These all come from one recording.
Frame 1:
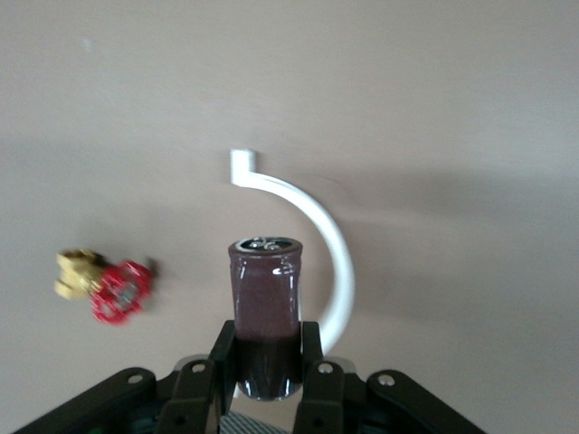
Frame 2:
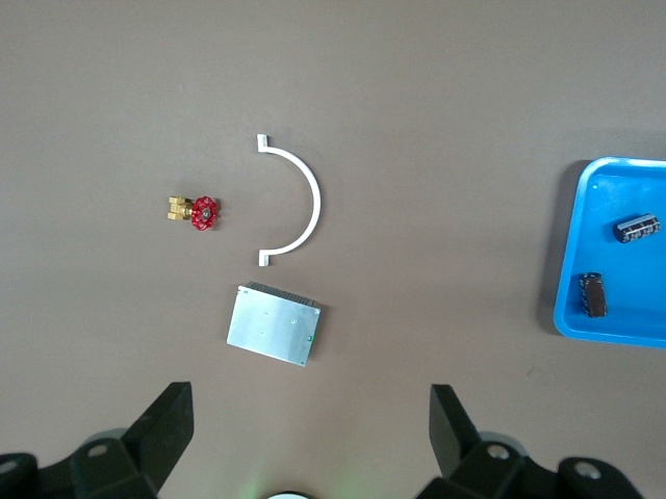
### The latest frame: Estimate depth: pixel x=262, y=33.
58.3 centimetres

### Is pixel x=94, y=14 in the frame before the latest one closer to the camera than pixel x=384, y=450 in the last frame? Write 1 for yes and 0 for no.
1

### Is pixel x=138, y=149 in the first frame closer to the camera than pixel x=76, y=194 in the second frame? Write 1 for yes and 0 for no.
1

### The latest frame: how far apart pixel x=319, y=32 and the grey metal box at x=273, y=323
43.4 centimetres

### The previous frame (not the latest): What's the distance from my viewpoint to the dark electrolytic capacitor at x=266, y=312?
13.7 centimetres

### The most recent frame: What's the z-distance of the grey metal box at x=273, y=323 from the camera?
61.9 centimetres

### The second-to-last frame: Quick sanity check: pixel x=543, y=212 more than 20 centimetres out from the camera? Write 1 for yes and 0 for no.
1

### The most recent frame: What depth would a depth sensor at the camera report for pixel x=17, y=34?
61.5 centimetres

